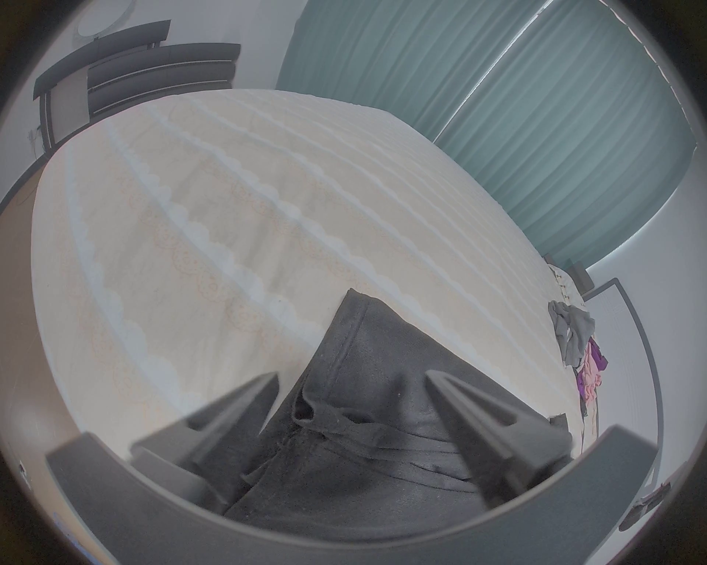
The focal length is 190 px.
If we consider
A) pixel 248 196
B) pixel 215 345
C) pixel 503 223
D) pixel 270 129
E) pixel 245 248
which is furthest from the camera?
pixel 503 223

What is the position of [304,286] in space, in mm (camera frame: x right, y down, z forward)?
(-35, 3, 137)

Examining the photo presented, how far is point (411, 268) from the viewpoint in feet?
0.66

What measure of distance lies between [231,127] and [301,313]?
0.959ft

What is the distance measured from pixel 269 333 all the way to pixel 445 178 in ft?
1.99

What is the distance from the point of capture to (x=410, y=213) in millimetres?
264

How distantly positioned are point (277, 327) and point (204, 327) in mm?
45

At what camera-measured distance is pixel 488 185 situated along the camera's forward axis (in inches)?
46.18

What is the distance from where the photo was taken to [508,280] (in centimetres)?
33.8

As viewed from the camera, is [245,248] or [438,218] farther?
[438,218]

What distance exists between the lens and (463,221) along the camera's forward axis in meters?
0.36

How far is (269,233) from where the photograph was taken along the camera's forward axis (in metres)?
0.14

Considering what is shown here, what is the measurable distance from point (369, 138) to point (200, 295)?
470 mm

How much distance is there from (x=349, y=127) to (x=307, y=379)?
51.3cm

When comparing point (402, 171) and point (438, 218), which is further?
point (402, 171)

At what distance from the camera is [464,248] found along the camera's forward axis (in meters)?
0.29

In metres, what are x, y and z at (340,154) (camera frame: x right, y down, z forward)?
(-0.019, -0.205, 0.269)

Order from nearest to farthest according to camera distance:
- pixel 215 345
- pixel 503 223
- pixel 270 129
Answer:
pixel 215 345
pixel 270 129
pixel 503 223

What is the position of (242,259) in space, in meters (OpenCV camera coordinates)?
(-0.078, -0.016, 0.124)

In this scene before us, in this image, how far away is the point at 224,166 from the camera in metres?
0.16

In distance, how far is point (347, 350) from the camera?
4.60 inches

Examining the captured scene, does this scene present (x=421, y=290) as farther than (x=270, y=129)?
No
